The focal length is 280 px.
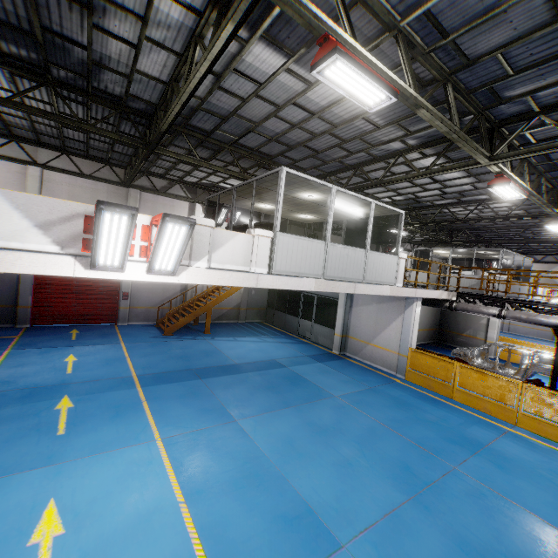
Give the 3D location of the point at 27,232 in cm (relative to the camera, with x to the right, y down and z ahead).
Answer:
(-443, -82, 491)

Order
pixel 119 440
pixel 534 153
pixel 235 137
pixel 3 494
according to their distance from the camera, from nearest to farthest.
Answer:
pixel 3 494, pixel 119 440, pixel 534 153, pixel 235 137

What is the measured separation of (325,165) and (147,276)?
31.3 ft

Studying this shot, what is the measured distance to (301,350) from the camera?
51.0 ft

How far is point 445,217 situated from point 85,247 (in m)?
21.1

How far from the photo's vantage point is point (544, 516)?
5.65m

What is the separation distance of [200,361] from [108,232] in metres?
8.42

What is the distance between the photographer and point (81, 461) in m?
5.72

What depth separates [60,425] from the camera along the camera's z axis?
267 inches

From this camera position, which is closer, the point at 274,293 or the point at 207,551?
the point at 207,551

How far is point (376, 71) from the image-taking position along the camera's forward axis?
4906 millimetres

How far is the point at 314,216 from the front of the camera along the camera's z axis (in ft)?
45.3

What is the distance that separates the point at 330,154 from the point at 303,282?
601 cm

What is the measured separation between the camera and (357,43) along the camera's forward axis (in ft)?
15.0

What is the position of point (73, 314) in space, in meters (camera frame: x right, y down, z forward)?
(-11.27, 1.94, 15.32)

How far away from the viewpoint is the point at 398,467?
663 cm

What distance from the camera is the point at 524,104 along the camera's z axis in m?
7.03

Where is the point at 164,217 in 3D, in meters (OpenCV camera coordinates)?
(-2.05, -1.10, 4.98)

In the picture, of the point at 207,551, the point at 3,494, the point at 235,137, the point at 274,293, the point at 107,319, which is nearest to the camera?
the point at 207,551

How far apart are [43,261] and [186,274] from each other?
8.37ft

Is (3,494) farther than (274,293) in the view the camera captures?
No

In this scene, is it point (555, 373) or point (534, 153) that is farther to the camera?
point (555, 373)

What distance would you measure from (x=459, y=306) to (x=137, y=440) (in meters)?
14.4
